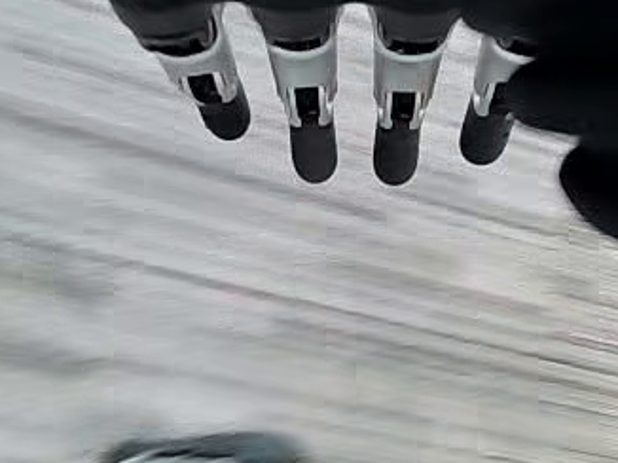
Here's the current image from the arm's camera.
[INFO] pixel column 256, row 418 z-depth: 21 inches
[INFO] d(pixel column 256, row 418, pixel column 425, row 372): 6 inches
[INFO] depth reading for pixel column 156, row 236: 21 inches
[INFO] Euclidean pixel column 228, row 391–pixel column 387, row 293: 7 inches
